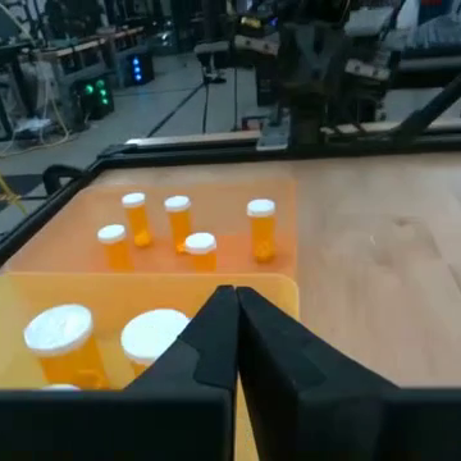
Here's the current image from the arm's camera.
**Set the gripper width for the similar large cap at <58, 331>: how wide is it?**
0.044 m

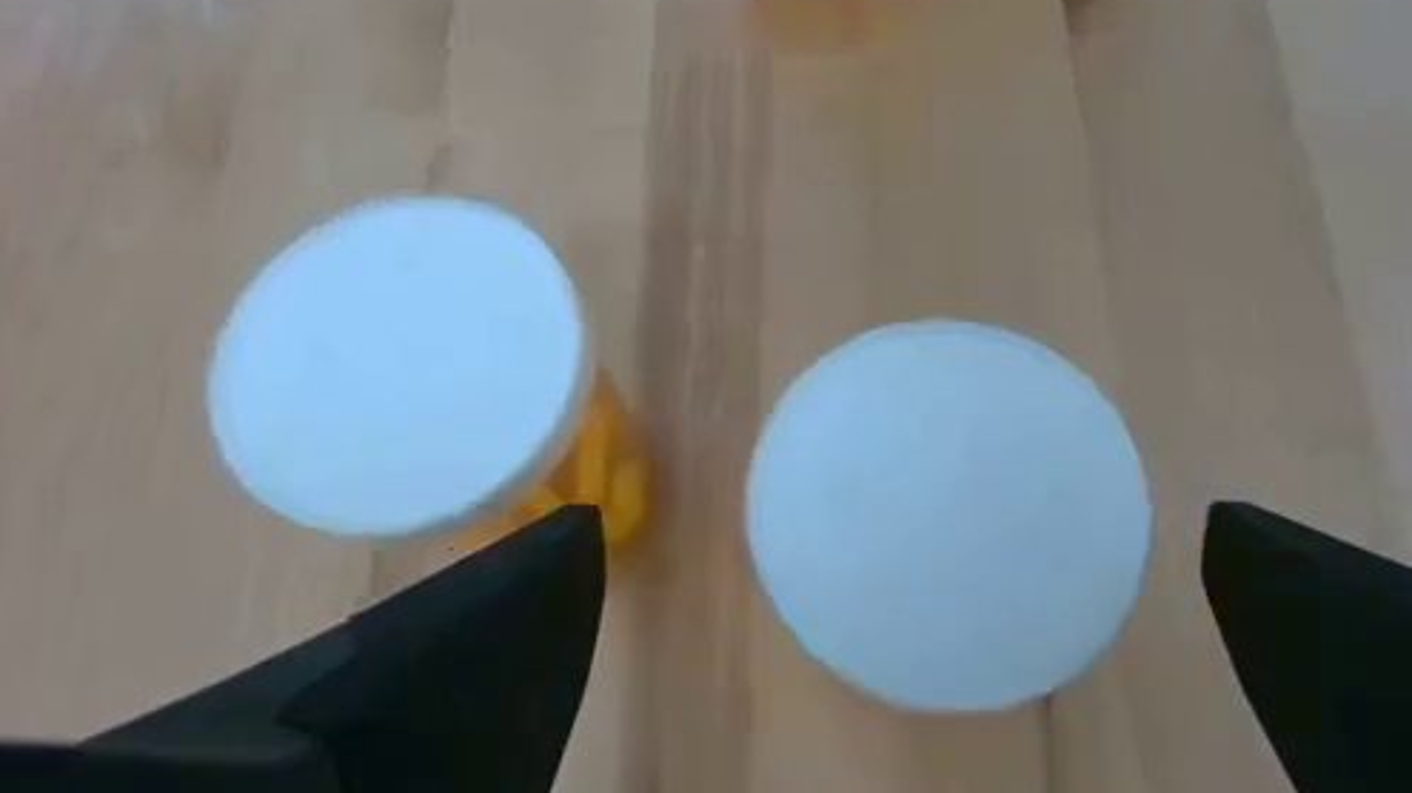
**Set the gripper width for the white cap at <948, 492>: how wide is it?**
0.042 m

